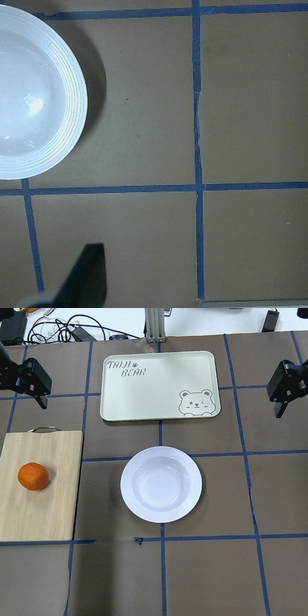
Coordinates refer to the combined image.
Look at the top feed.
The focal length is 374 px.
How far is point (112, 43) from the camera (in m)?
0.481
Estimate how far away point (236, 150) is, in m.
0.513
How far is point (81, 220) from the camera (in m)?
0.542
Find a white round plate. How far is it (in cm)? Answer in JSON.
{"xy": [74, 107], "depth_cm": 47.3}
